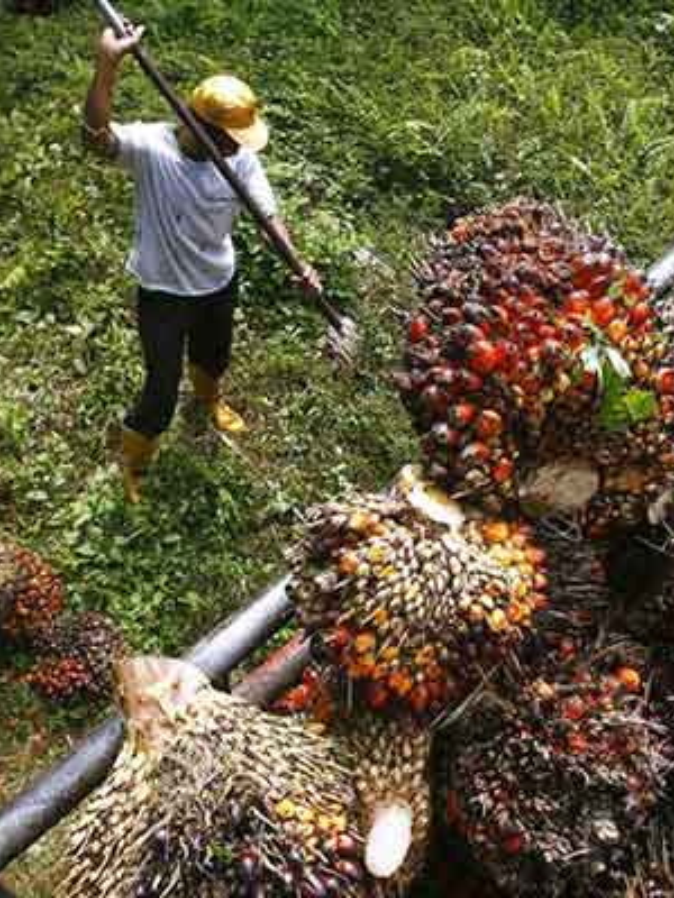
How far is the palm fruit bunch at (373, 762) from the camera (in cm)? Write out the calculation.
Endpoints: (309, 664), (418, 875)
Real size: about 39.5 cm
Size in the image = sqrt((418 - 309)^2 + (875 - 664)^2) = 237 px
Focal length: about 1100 px
Depth = focal length * real size / size in the image = 1100 * 39.5 / 237 = 183.3 cm
